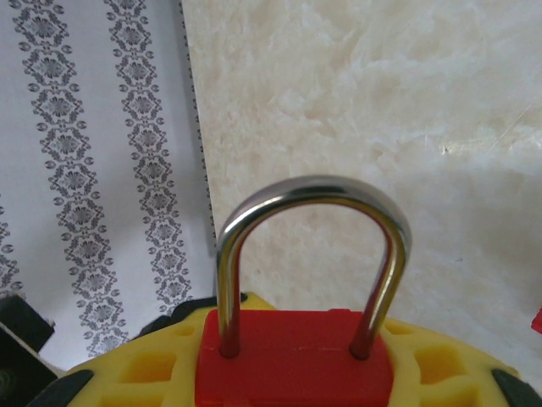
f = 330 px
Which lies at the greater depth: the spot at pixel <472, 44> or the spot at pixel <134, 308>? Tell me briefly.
The spot at pixel <134, 308> is more distant.
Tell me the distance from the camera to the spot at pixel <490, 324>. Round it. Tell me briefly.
Roughly 24 cm.
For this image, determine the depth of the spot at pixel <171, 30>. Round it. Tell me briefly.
Roughly 63 cm.
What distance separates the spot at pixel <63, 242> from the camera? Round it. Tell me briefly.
The spot at pixel <63, 242> sits about 55 cm away.
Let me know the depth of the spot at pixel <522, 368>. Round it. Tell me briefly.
The depth is 23 cm.
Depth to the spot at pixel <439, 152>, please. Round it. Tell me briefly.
Approximately 25 cm.
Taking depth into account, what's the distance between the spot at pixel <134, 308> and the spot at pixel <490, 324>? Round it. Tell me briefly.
Around 57 cm, point to point.
